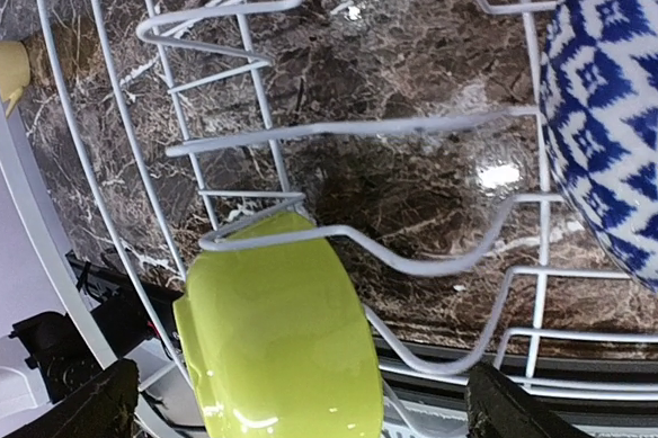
From the navy bowl at [616, 126], the jaws are off to the left as seen in the photo.
Horizontal move in the image needed to bring the lime bowl at [284, 351] to the navy bowl at [616, 126]: right.
Judged by distance to the camera, the navy bowl at [616, 126] versus the lime bowl at [284, 351] is closer.
The vertical direction in the image that takes the gripper toward the navy bowl at [616, 126] is up.
For the lime bowl at [284, 351] versus the navy bowl at [616, 126] in the camera frame, the vertical direction is down.
